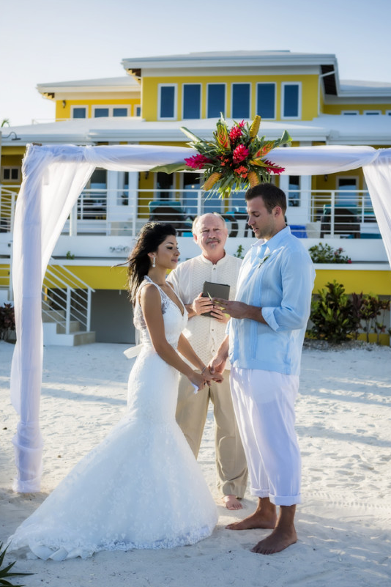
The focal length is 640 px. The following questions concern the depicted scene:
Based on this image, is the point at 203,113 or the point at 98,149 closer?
the point at 98,149

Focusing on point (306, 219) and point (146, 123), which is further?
point (146, 123)

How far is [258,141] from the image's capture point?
493 centimetres

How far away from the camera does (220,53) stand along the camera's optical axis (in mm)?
20892

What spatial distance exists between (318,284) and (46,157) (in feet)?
32.8

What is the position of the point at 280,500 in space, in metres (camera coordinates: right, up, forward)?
(0.54, -1.31, 4.05)

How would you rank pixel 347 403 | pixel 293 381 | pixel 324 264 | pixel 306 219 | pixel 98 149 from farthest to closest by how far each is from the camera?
pixel 306 219
pixel 324 264
pixel 347 403
pixel 98 149
pixel 293 381

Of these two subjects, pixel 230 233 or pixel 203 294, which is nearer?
pixel 203 294

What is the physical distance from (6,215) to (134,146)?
15181mm

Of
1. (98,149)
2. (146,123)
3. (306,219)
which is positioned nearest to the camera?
(98,149)

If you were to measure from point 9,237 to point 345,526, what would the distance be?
44.8 feet

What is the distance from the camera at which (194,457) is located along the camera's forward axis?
177 inches

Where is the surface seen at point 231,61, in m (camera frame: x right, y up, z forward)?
(1.12, 7.34, 20.35)

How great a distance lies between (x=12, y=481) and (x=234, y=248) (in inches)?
401

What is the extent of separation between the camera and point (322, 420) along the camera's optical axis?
308 inches

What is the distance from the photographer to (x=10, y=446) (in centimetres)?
666

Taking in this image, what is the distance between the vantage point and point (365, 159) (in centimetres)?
489

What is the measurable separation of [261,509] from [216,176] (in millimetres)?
2470

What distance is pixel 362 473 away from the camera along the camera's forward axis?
225 inches

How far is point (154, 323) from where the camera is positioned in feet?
14.3

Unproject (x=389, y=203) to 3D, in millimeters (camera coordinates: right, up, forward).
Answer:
(1490, 694, 4915)

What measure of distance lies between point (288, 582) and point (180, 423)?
1.76 meters

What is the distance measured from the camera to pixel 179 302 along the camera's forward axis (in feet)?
15.3
